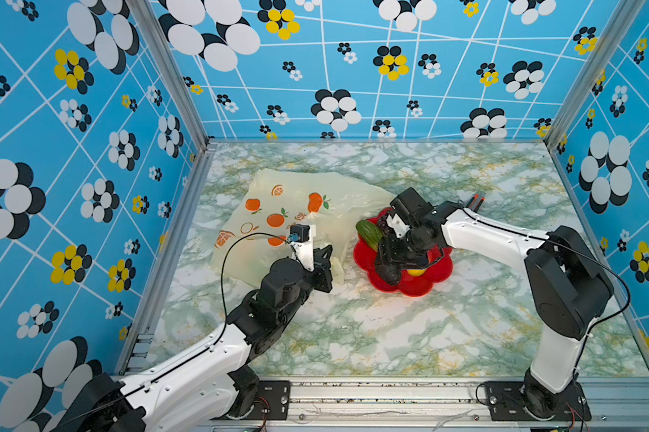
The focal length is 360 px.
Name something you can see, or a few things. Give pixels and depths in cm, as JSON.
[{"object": "aluminium front rail", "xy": [292, 407], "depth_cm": 75.2}]
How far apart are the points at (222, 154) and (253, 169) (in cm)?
13.2
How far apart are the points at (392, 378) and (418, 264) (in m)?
0.257
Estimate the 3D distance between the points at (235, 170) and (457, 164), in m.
0.708
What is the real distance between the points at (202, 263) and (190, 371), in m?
0.487
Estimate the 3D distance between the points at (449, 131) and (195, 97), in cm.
83.3
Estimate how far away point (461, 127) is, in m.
1.232
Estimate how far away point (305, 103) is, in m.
1.165
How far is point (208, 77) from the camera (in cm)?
108.7
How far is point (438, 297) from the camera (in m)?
0.894
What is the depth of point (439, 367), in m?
0.796
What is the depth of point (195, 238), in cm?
100.0
